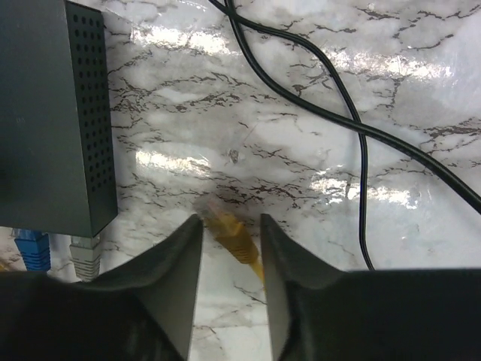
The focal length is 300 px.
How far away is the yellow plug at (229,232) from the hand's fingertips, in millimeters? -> Estimated at 6mm.
